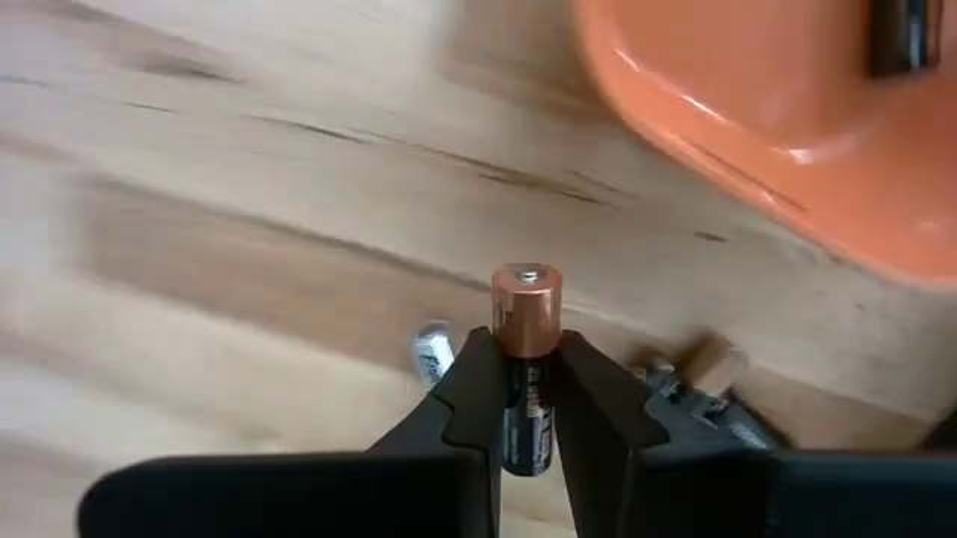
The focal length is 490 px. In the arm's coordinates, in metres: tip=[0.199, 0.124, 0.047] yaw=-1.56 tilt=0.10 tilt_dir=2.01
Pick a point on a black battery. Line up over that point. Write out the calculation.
Black battery: pixel (530, 425)
Going straight down, the gripper lands at: (535, 351)
Gap right in the image ≈ -0.001 m
Gap up in the image ≈ -0.007 m
Image right, in the arm's axes = (cos(yaw), sin(yaw)) = (cos(-1.56), sin(-1.56)) = (0.011, -1.000)
Image up, in the arm's axes = (-sin(yaw), cos(yaw)) = (1.000, 0.011)
Move = gap right × image right + gap up × image up = -0.001 × (0.011, -1.000) + (-0.007) × (1.000, 0.011) = (-0.007, 0.001) m
New position = tip + move = (0.199, 0.124) + (-0.007, 0.001) = (0.192, 0.125) m
Distance to move = √((-0.007)² + 0.001²) = 0.007 m
Lined up to begin with (within 0.02 m)? 0.007 < 0.02, so yes
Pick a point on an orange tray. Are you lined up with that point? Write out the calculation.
Orange tray: pixel (733, 76)
Going straight down, the gripper lands at: (535, 351)
Gap right in the image ≈ 0.054 m
Gap up in the image ≈ 0.056 m
Image right, in the arm's axes = (cos(yaw), sin(yaw)) = (cos(-1.56), sin(-1.56)) = (0.011, -1.000)
Image up, in the arm's axes = (-sin(yaw), cos(yaw)) = (1.000, 0.011)
Move = gap right × image right + gap up × image up = 0.054 × (0.011, -1.000) + 0.056 × (1.000, 0.011) = (0.057, -0.053) m
New position = tip + move = (0.199, 0.124) + (0.057, -0.053) = (0.256, 0.071) m
Distance to move = √(0.057² + (-0.053)²) = 0.078 m
Lined up (within 0.02 m)? 0.078 ≥ 0.02, so no
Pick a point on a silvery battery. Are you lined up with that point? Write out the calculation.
Silvery battery: pixel (434, 353)
Going straight down, the gripper lands at: (535, 351)
Gap right in the image ≈ -0.034 m
Gap up in the image ≈ -0.034 m
Image right, in the arm's axes = (cos(yaw), sin(yaw)) = (cos(-1.56), sin(-1.56)) = (0.011, -1.000)
Image up, in the arm's axes = (-sin(yaw), cos(yaw)) = (1.000, 0.011)
Move = gap right × image right + gap up × image up = -0.034 × (0.011, -1.000) + (-0.034) × (1.000, 0.011) = (-0.034, 0.034) m
New position = tip + move = (0.199, 0.124) + (-0.034, 0.034) = (0.165, 0.158) m
Distance to move = √((-0.034)² + 0.034²) = 0.048 m
Lined up (within 0.02 m)? 0.048 ≥ 0.02, so no
